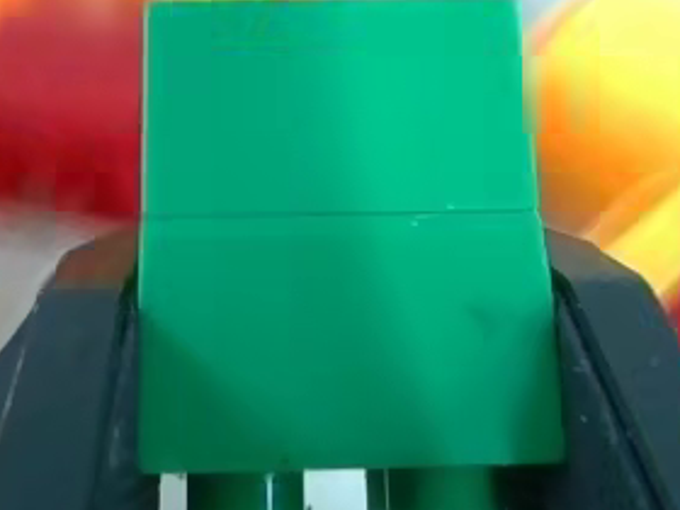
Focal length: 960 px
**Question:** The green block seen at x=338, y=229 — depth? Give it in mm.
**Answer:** 78 millimeters from the camera.

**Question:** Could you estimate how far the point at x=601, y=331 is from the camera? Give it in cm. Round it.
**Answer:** It's 7 centimeters away.

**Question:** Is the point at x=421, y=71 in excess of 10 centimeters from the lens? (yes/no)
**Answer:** no

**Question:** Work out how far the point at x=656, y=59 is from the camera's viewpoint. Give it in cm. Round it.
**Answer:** The depth is 15 centimeters.

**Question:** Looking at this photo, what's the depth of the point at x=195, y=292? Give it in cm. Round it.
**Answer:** The point at x=195, y=292 sits about 8 centimeters away.

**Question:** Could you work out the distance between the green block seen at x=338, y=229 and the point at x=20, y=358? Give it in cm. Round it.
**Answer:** I get 3 centimeters.

